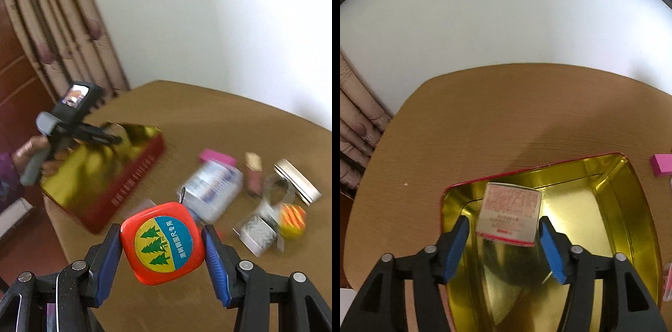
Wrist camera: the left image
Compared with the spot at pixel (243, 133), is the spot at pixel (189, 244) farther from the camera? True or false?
False.
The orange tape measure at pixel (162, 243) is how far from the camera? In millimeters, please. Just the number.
92
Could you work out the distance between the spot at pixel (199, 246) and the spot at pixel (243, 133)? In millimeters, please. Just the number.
333
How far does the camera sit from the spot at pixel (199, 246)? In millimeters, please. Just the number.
93
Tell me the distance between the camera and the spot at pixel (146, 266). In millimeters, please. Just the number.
90
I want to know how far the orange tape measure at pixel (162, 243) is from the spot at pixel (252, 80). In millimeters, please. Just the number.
551
